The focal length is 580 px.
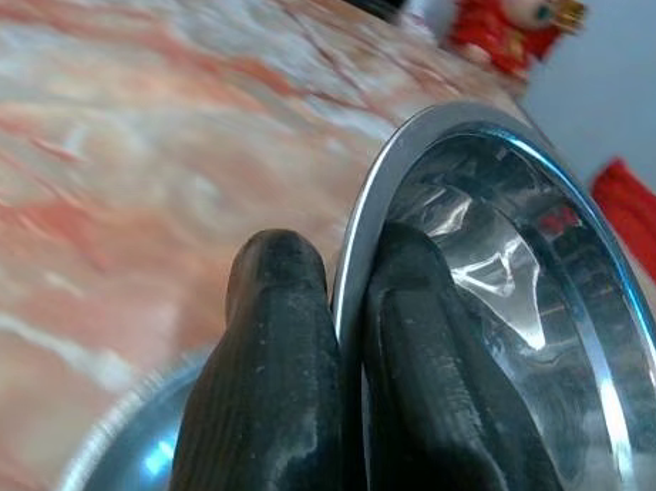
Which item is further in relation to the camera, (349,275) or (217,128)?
(217,128)

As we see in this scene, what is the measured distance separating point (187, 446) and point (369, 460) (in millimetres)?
23

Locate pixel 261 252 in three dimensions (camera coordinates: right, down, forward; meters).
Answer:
(-0.010, 0.001, 0.089)

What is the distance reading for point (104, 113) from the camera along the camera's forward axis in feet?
1.105

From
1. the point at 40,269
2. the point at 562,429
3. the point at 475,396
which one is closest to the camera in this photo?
the point at 475,396

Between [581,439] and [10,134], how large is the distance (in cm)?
28.7

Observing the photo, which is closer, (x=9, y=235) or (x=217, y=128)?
(x=9, y=235)

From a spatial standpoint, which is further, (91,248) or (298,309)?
(91,248)

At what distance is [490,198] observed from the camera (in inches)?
6.60

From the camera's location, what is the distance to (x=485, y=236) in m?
0.173

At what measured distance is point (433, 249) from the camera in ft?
0.300

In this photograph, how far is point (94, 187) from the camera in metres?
0.288

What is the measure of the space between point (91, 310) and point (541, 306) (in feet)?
0.567

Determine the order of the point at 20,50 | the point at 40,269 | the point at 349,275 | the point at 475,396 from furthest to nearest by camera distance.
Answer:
1. the point at 20,50
2. the point at 40,269
3. the point at 349,275
4. the point at 475,396

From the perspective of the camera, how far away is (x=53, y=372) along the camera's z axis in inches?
8.21

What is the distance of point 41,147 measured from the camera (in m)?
0.290

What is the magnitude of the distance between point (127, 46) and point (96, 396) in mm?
291

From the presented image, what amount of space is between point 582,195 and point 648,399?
6.6cm

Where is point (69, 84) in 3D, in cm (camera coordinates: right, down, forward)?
(-16.0, -9.9, 34.1)

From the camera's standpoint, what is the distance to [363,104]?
54.6 centimetres

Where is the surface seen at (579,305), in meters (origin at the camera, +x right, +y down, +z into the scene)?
(0.079, 0.019, 0.188)

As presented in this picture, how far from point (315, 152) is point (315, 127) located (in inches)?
1.60

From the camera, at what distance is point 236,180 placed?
35.3 cm
